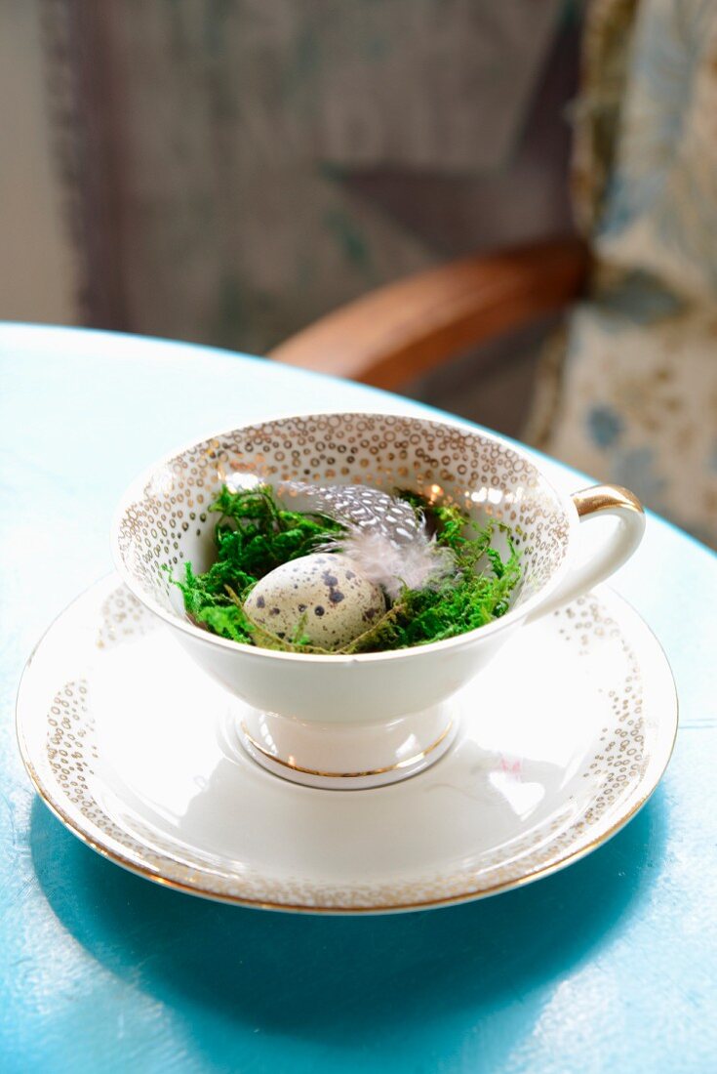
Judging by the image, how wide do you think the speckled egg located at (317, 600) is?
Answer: 2.0 centimetres
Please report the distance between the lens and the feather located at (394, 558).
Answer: 38.8 centimetres
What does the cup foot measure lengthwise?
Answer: 4.4 centimetres
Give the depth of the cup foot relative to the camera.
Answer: 36.8 centimetres
